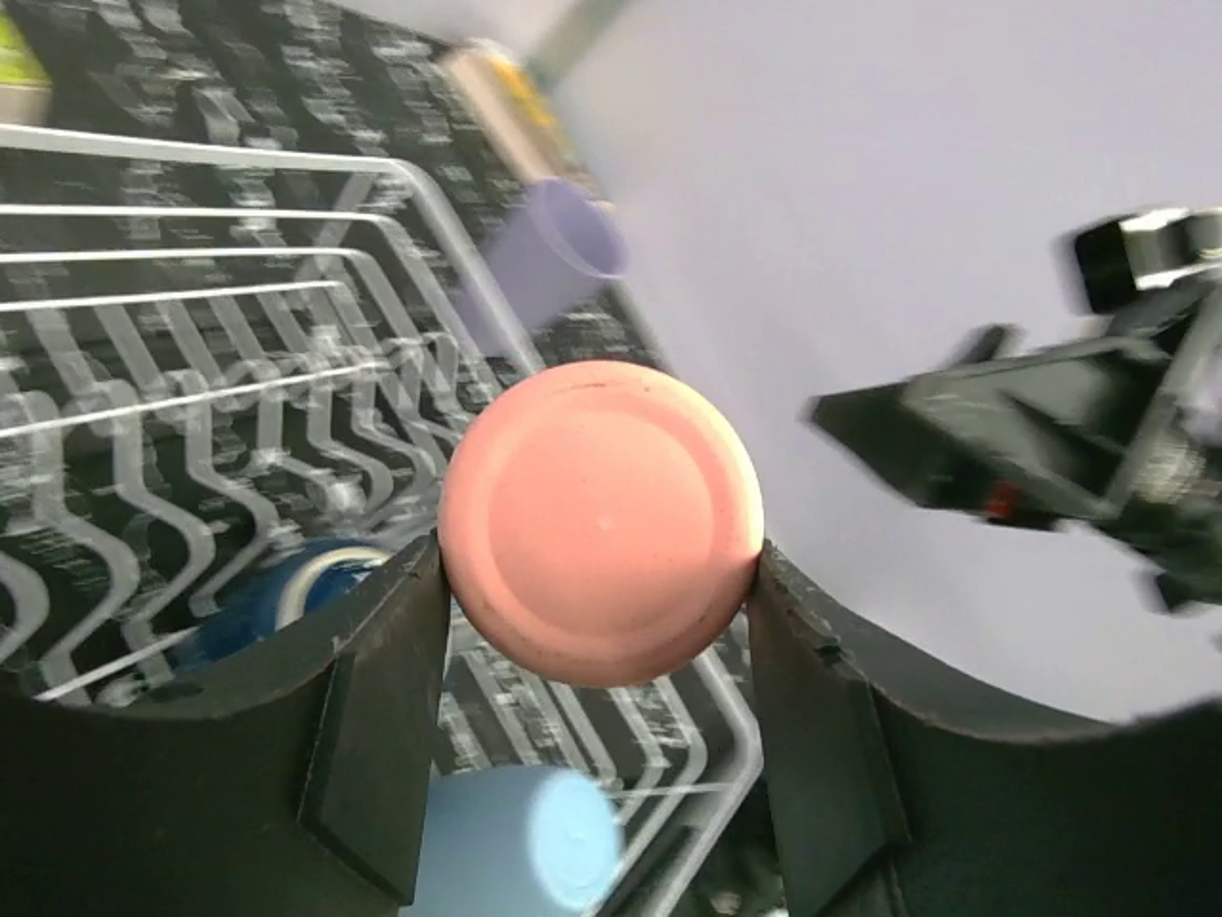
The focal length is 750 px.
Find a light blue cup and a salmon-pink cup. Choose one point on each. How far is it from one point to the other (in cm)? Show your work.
Light blue cup: pixel (524, 841), depth ~ 28.0 cm
Salmon-pink cup: pixel (600, 526), depth ~ 13.4 cm
Offset across the image ~ 13.5 cm
Depth offset = 28.0 - 13.4 = 14.6 cm
Distance = sqrt(offset across the image**2 + depth offset**2) = sqrt(13.5**2 + 14.6**2) = 19.9 cm
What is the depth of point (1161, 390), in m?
0.27
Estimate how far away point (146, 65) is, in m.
0.48
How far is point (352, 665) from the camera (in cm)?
8.4
